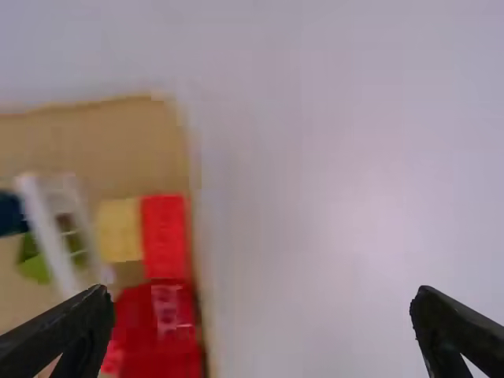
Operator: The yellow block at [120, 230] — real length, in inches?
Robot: 1.9
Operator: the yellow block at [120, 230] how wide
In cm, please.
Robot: 3.3
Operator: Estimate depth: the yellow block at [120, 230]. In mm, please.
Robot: 229
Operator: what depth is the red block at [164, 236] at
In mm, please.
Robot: 233
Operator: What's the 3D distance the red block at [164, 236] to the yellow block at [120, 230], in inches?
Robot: 1.3
